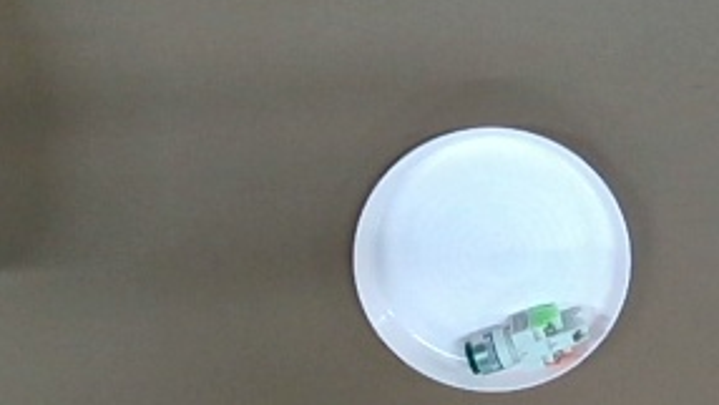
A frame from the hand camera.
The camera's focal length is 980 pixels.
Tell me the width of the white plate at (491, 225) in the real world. 0.183 m.
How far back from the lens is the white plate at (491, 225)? 0.653 m.
